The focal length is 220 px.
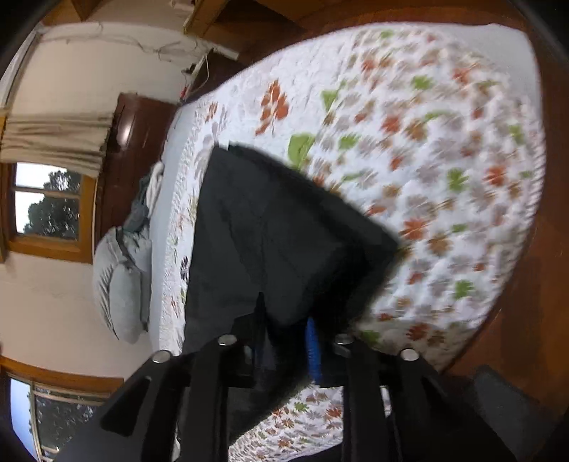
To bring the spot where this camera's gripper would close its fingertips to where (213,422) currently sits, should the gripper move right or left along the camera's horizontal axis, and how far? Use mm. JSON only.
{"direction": "left", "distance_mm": 19}

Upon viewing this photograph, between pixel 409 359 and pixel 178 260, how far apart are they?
0.588m

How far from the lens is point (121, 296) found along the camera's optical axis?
1156 millimetres

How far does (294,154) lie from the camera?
0.542 feet

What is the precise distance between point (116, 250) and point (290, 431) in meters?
1.538

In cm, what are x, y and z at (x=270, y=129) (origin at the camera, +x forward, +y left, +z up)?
(19.9, 1.3, 11.5)

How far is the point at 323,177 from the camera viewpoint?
0.140 meters

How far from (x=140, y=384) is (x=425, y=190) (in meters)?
0.145

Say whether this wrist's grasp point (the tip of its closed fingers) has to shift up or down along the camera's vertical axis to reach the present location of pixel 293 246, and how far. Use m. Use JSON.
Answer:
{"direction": "up", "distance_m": 0.035}

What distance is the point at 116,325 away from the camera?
121.8cm

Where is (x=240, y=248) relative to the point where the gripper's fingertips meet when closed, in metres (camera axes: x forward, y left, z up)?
(0.031, 0.033, 0.032)

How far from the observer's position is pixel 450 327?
0.077m

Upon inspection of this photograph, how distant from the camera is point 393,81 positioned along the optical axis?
97mm

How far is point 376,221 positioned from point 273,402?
0.565 feet

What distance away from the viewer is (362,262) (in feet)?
0.353

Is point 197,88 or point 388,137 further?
point 197,88

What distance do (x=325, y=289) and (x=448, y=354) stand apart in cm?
7.5

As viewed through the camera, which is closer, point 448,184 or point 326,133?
point 448,184

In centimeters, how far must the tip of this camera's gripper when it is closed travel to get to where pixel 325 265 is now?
4.7

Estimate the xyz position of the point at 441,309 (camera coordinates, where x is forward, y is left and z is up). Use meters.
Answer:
(0.083, -0.077, -0.032)

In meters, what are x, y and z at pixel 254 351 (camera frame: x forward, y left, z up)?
(0.074, 0.011, -0.040)

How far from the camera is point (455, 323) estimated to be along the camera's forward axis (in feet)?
0.246

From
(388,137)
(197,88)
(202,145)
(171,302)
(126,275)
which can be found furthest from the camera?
(197,88)

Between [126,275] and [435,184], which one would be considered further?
[126,275]

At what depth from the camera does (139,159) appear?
1.539 meters

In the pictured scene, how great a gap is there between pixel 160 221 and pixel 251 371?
1.165m

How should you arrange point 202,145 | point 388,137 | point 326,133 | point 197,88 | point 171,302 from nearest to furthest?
point 388,137, point 326,133, point 202,145, point 171,302, point 197,88
